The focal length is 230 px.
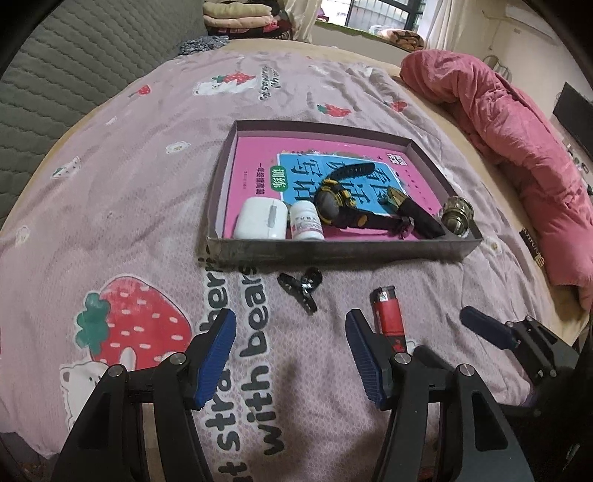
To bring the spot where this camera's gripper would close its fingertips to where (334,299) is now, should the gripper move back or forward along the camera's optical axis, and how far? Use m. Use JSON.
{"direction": "forward", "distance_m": 0.057}

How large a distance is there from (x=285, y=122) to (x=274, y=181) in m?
0.120

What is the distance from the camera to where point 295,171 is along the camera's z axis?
0.268m

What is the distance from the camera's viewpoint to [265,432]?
123 millimetres

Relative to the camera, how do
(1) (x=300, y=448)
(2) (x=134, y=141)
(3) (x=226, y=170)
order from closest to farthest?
(1) (x=300, y=448) → (3) (x=226, y=170) → (2) (x=134, y=141)

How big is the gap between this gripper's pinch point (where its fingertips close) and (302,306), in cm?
5.2

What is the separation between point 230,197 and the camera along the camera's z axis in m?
0.231

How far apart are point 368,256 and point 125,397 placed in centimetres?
20.0

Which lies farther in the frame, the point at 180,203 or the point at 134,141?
the point at 134,141

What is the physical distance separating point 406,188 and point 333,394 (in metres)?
0.271

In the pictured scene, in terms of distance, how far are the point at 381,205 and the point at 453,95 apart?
2.530ft

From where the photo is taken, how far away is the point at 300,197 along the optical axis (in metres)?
0.242

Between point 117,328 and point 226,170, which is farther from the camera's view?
point 226,170

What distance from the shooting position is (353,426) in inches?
5.17

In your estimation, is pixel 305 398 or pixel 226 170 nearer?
pixel 305 398

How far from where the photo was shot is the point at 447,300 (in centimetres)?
19.7

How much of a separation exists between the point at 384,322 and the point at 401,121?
1.575 feet

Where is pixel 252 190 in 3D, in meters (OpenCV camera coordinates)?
(-0.044, -0.070, 0.242)

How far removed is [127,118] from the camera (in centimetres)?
30.0

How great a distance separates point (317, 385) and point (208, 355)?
0.106 meters

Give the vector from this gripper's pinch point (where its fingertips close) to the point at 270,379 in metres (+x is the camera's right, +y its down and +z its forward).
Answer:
(-0.016, 0.056, 0.017)

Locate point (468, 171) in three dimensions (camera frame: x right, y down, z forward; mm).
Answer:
(355, -167, 339)

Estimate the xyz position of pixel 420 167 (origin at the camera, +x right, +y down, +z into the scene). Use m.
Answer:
(0.207, -0.141, 0.313)

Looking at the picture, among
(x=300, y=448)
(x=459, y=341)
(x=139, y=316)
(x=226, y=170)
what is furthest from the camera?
(x=226, y=170)

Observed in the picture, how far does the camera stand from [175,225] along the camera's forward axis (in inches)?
8.03

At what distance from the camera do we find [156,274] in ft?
0.565

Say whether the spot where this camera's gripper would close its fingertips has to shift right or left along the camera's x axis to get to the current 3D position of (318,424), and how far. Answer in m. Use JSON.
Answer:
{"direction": "right", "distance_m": 0.019}
